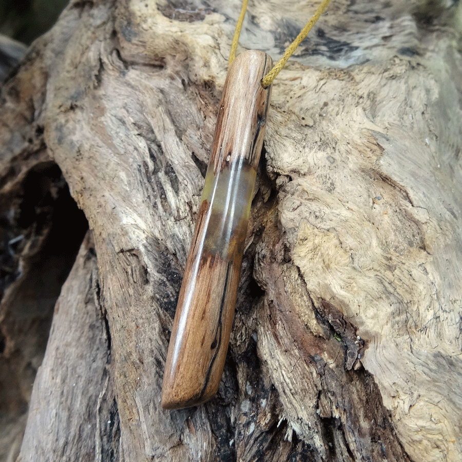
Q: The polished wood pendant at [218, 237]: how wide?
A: About 0.9 centimetres.
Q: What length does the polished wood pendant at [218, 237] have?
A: About 6.8 centimetres.
